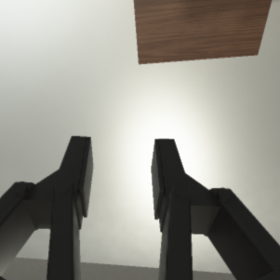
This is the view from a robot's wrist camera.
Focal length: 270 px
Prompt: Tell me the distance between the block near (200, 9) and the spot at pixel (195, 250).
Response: Best guess: 66.7 cm.

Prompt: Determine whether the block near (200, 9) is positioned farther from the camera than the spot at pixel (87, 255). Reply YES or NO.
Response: NO

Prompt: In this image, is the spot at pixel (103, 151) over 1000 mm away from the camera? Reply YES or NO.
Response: NO

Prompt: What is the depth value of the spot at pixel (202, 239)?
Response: 68.6 cm.

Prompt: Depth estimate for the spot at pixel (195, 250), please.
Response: 73.6 cm.

